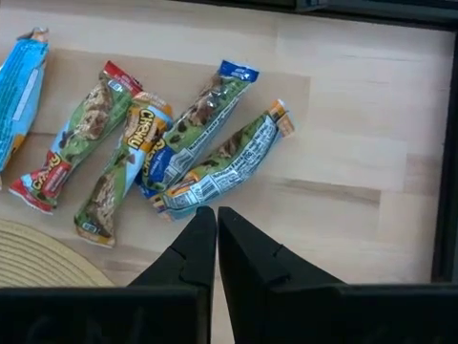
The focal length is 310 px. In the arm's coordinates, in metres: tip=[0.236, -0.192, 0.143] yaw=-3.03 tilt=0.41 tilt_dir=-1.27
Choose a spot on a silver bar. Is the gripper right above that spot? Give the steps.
Silver bar: pixel (222, 167)
Where the gripper would land: (219, 200)
Offset right in the picture ≈ 0.003 m
Offset up in the picture ≈ 0.026 m
Picture right, in the arm's axes = (cos(yaw), sin(yaw)) = (cos(-3.03), sin(-3.03)) = (-0.994, -0.111)
Picture up, in the arm's axes = (-sin(yaw), cos(yaw)) = (0.111, -0.994)
Move = offset right · picture right + offset up · picture up = 0.003 · (-0.994, -0.111) + 0.026 · (0.111, -0.994) = (0.000, -0.026) m
New position = tip + move = (0.236, -0.192) + (0.000, -0.026) = (0.236, -0.218) m
Length of the move = √(0.000² + (-0.026)²) = 0.026 m
Lined up (within 0.02 m)? 0.026 ≥ 0.02, so no
